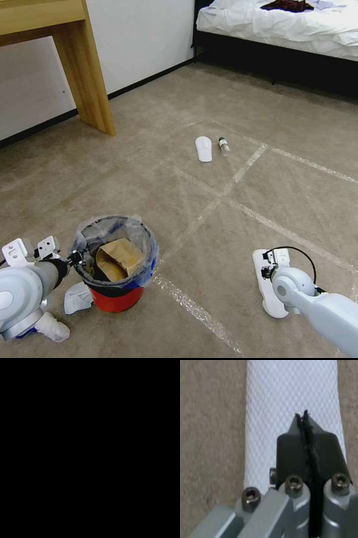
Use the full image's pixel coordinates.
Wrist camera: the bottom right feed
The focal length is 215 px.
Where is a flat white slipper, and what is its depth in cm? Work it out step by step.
Pixel: (290, 380)
Endpoints: (246, 383), (337, 385)
Apparent size = √((337 − 246)² + (385 − 383)²) = 91 px
True size ≈ 9.2 cm
Distance = focal length × true size ÷ apparent size = 215 × 9.2 ÷ 91 = 21.7 cm
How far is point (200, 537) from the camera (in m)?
0.069
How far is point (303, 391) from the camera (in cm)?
20.9
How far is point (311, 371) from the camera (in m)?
0.213
